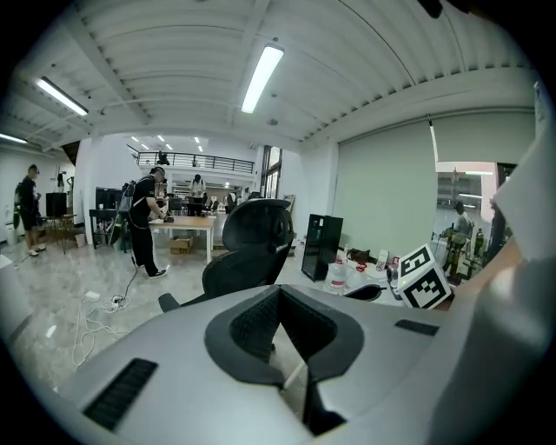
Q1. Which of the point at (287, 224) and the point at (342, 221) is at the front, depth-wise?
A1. The point at (287, 224) is closest.

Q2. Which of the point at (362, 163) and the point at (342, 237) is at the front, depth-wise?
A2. The point at (362, 163), by the look of it.

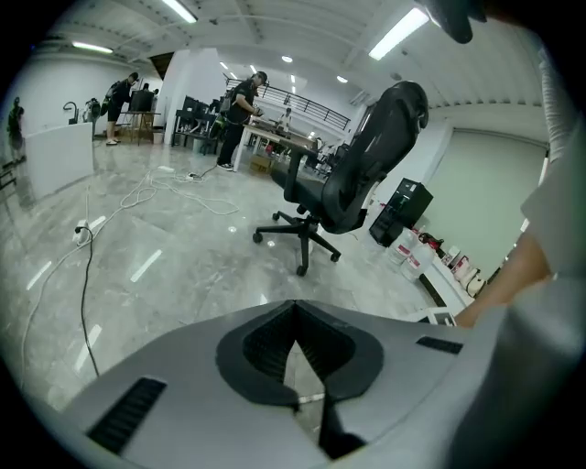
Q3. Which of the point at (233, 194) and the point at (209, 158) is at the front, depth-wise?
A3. The point at (233, 194) is closest.

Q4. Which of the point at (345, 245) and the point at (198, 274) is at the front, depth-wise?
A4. The point at (198, 274), by the look of it.

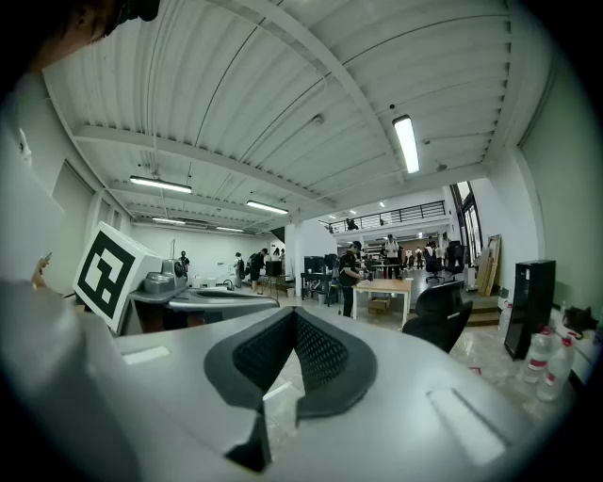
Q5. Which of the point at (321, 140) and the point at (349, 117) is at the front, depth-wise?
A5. The point at (349, 117) is closest.

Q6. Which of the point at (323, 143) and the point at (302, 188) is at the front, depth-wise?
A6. The point at (323, 143), by the look of it.

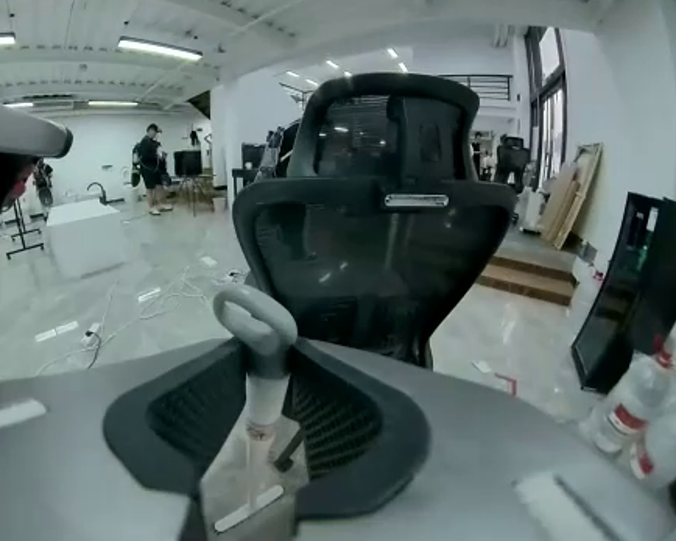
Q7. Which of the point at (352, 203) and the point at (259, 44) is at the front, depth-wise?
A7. The point at (352, 203) is closest.

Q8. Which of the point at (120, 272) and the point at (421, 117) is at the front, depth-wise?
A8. The point at (421, 117), by the look of it.

